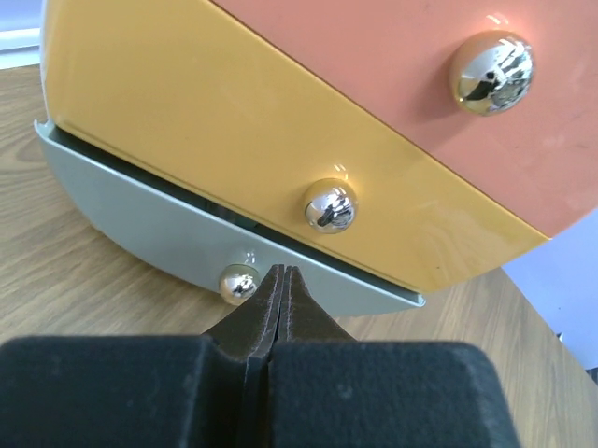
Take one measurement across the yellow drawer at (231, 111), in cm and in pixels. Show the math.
True size ~ 20.8 cm
Endpoints: (46, 24), (526, 250)
Apparent size = sqrt((526 - 46)**2 + (250 - 24)**2) = 531 px
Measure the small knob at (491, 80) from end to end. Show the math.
True size ~ 2.1 cm
Endpoints: (491, 31), (491, 114)
Apparent size = 114 - 31 = 83 px
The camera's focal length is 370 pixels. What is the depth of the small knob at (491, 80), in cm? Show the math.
Depth = focal length * true size / apparent size = 370 * 2.1 / 83 = 9.4 cm
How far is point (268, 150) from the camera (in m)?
0.137
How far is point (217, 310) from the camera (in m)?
0.251
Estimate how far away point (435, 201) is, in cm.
15.1
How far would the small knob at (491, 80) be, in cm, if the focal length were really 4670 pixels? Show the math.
Depth = focal length * true size / apparent size = 4670 * 2.1 / 83 = 118.2 cm
